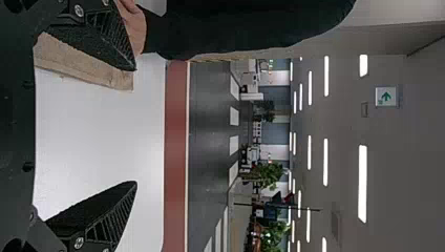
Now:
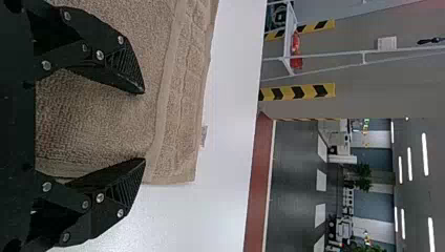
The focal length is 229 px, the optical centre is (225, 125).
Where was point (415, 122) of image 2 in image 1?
[305, 61]
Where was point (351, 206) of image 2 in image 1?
[259, 136]
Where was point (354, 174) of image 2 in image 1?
[262, 109]
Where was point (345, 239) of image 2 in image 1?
[254, 162]
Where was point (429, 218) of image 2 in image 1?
[309, 136]
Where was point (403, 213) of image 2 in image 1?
[295, 136]
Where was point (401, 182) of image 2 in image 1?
[295, 112]
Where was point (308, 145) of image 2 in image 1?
[221, 85]
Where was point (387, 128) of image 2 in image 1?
[287, 68]
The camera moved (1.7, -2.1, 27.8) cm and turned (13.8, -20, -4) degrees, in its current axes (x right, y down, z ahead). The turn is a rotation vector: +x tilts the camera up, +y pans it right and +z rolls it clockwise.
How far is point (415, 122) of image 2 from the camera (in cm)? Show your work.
In image 1: (305, 61)
Lens distortion: small
Corrected for the turn = (305, 61) rotated by (-13.8, 20, 4) degrees = (410, 121)
Shift in x = 410 - 415 = -5 px, too small to triangulate
Estimated depth ≈ 780.2 cm
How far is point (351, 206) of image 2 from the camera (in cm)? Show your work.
In image 1: (259, 136)
Lens distortion: small
Corrected for the turn = (259, 136) rotated by (-13.8, 20, 4) degrees = (350, 205)
Shift in x = 350 - 351 = -1 px, too small to triangulate
Estimated depth ≈ 1190.5 cm
